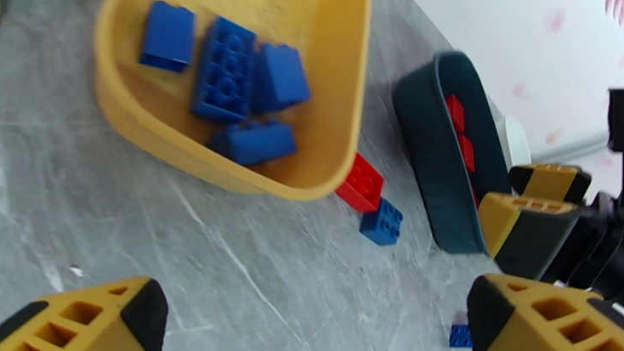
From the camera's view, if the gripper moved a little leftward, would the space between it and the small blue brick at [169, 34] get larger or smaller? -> smaller
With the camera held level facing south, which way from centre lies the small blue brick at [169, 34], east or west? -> east
